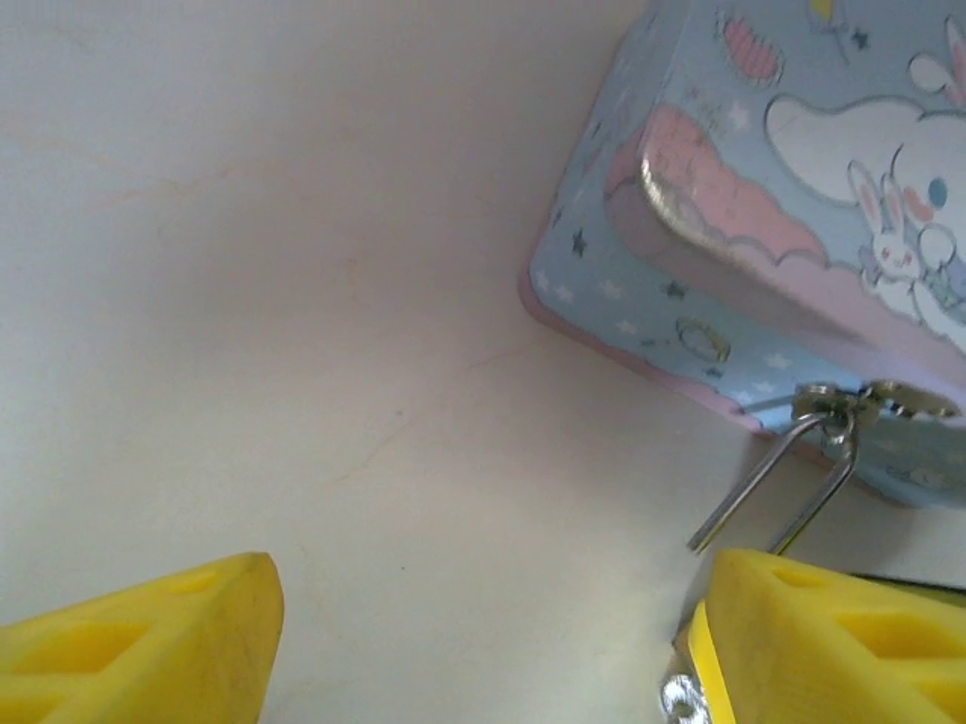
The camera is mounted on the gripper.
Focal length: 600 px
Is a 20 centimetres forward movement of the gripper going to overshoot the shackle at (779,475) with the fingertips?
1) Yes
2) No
1
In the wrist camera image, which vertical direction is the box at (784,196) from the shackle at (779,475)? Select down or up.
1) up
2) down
1
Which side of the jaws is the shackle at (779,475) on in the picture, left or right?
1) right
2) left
1
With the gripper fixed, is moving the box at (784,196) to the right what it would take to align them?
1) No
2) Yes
1
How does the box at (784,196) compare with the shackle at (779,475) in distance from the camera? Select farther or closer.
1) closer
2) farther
1
